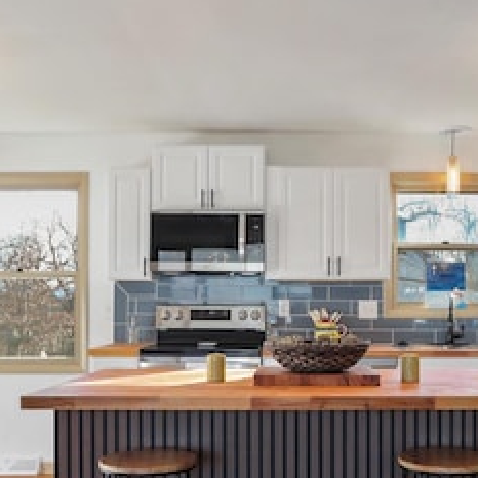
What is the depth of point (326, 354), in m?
2.76
